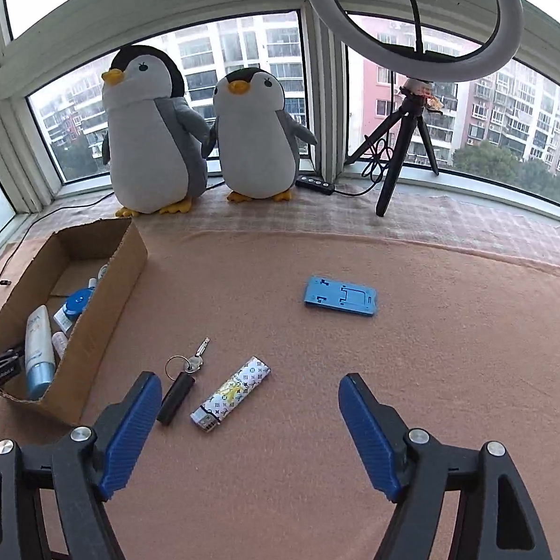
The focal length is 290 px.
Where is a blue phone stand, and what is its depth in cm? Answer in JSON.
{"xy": [340, 295], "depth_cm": 30.1}
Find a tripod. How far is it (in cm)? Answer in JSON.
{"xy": [403, 152], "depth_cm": 33.9}
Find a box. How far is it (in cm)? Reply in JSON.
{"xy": [97, 312], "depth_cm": 27.8}
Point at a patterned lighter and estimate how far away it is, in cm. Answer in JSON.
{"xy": [231, 394], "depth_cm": 24.4}
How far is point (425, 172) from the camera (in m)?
0.444
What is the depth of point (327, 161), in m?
0.434
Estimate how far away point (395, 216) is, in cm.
39.3
